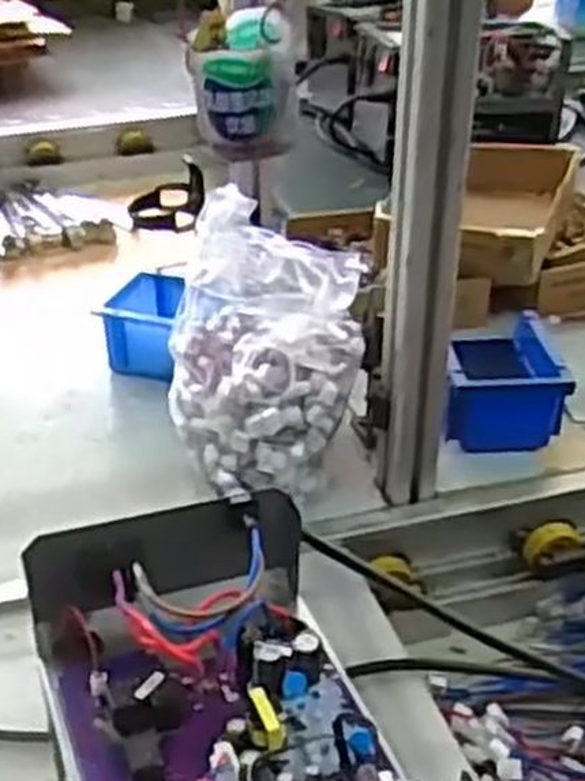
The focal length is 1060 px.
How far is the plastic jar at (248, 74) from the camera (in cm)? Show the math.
Opposite edges: (241, 8), (241, 161)
Physical span ~ 9.2 cm
Span in the image = 161 - 8 = 153 px
Distance = focal length * physical span / span in the image = 1060 * 9.2 / 153 = 63.7 cm
